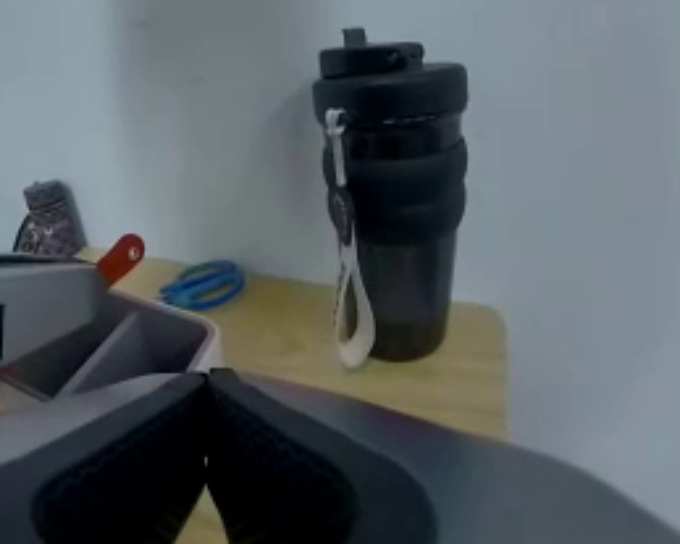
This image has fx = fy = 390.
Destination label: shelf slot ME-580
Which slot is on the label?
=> The label gives shelf slot ME-580.
Point <382, 80> or point <573, 122>, farther from camera?
=> Point <573, 122>
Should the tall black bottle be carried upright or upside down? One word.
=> Upright
Estimate the camera's range to point <347, 59>. Round it.
=> 20 cm
How far is point <479, 366> from me, looking through this camera? Round it.
=> 27 cm
is point <389, 116> behind the box at <137, 350> depth-wise
Reply YES or NO.
=> NO
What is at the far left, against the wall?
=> It is a small dark object with a mottled pattern, shaped like a bottle or pouch.
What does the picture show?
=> A gripper faces a light wooden surface by a pale wall, with a dark bottle, a blue looped item, a divided container and a patterned object on or near it.
